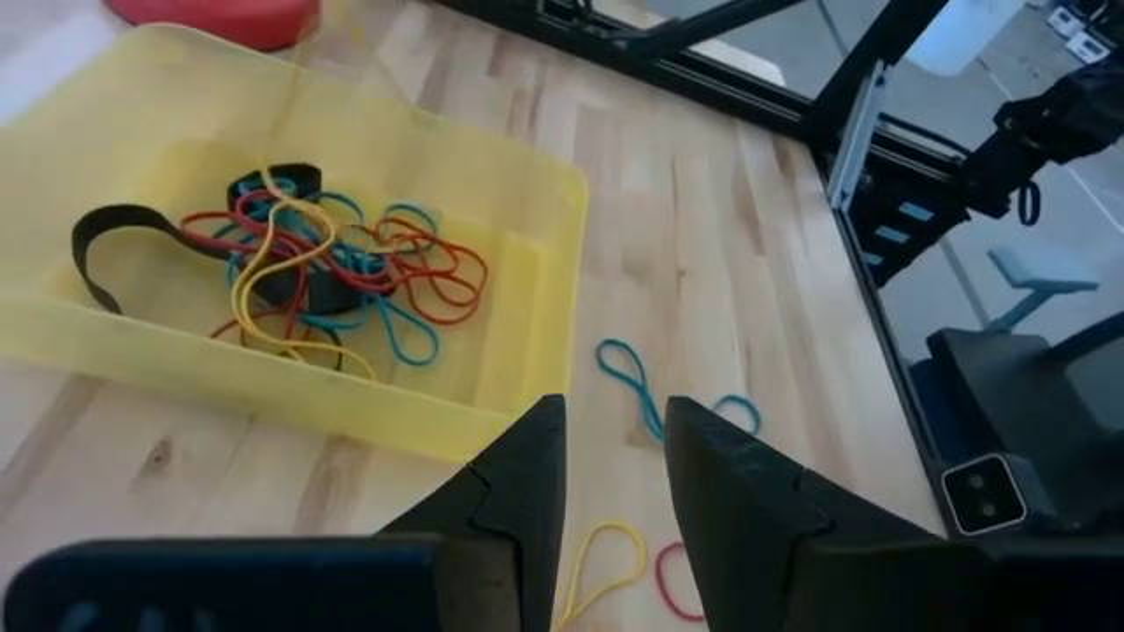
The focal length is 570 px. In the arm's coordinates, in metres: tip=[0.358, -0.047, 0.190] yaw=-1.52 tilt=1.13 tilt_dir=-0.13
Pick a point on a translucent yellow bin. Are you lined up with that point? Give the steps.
Translucent yellow bin: pixel (146, 132)
Where the gripper would land, going straight down: below the image
Gap right in the image ≈ -0.206 m
Gap up in the image ≈ 0.232 m
Image right, in the arm's axes = (cos(yaw), sin(yaw)) = (cos(-1.52), sin(-1.52)) = (0.051, -0.999)
Image up, in the arm's axes = (-sin(yaw), cos(yaw)) = (0.999, 0.051)
Move = gap right · image right + gap up · image up = -0.206 · (0.051, -0.999) + 0.232 · (0.999, 0.051) = (0.221, 0.218) m
New position = tip + move = (0.358, -0.047) + (0.221, 0.218) = (0.579, 0.171) m
Length of the move = √(0.221² + 0.218²) = 0.310 m
Lined up (within 0.02 m)? 0.310 ≥ 0.02, so no
